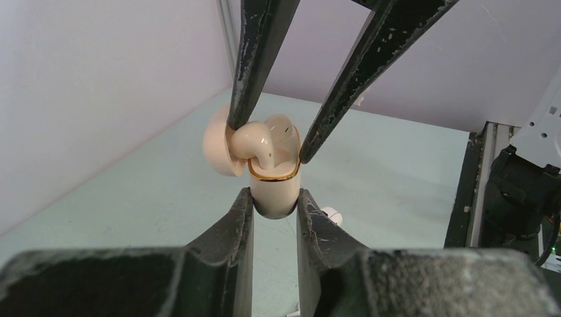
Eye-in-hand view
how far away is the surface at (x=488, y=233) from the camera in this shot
Depth: 44.1 cm.
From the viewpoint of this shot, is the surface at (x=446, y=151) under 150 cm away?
yes
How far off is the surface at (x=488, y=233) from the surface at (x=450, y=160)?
About 19.4 cm apart.
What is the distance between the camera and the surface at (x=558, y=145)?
Somewhere near 32.4 cm.
